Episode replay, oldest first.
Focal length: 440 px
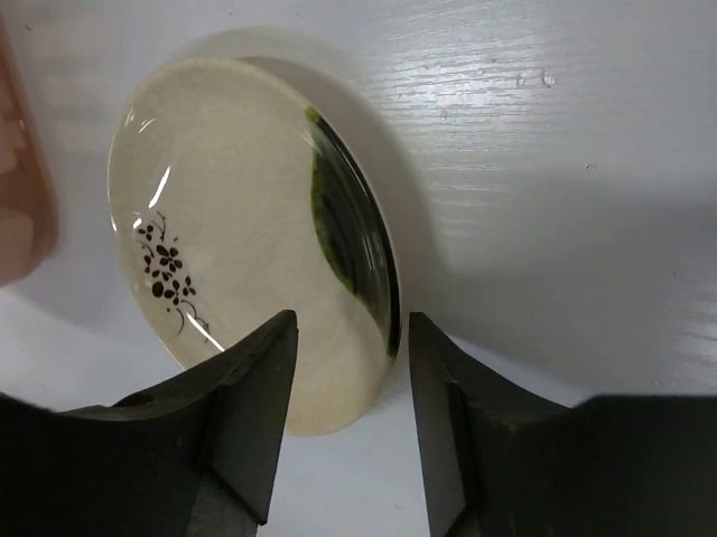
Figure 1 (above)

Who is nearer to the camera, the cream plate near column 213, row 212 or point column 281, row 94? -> Point column 281, row 94 is nearer.
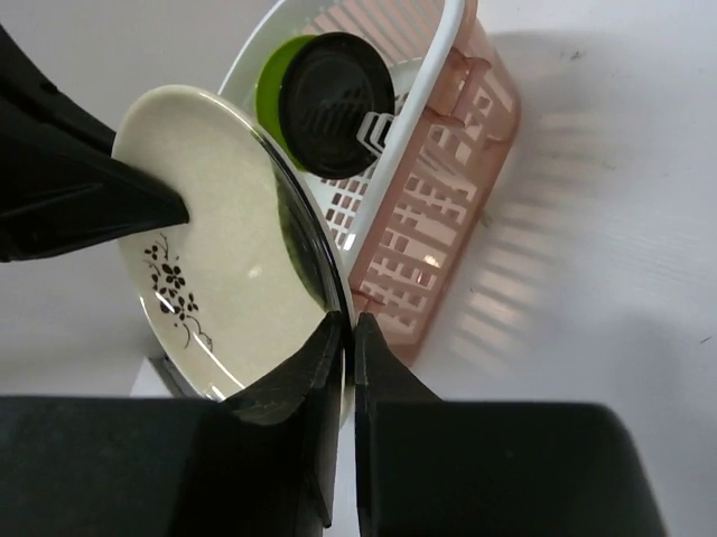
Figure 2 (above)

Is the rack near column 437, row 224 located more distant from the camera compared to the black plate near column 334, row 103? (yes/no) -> No.
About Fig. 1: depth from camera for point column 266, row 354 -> 10.5 cm, roughly.
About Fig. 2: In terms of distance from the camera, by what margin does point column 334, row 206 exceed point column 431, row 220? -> Looks like 20.6 cm.
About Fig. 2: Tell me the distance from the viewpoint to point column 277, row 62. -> 46.9 cm from the camera.
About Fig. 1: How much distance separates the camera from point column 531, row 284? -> It's about 12.7 cm away.
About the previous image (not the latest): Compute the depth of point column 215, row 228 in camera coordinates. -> Maybe 19.2 cm.
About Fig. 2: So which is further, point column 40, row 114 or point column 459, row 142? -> Point column 459, row 142 is farther.
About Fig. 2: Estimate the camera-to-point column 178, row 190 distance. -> Around 19.5 cm.
